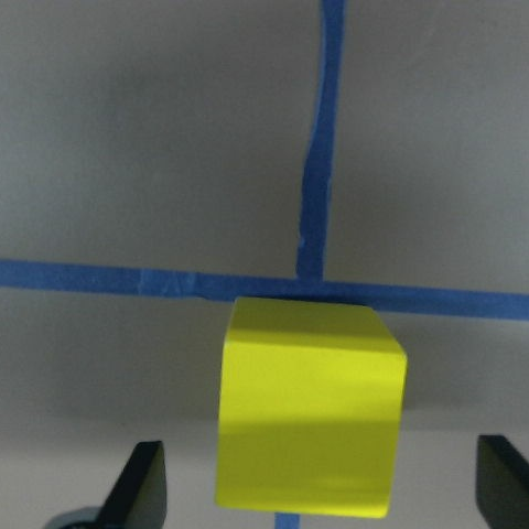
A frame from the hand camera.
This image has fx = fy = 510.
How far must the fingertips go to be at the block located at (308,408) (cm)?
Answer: 2.9 cm.
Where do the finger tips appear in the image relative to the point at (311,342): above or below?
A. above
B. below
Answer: B
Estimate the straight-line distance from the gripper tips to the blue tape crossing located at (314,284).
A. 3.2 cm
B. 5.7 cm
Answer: B
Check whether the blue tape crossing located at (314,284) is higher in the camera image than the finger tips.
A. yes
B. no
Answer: A
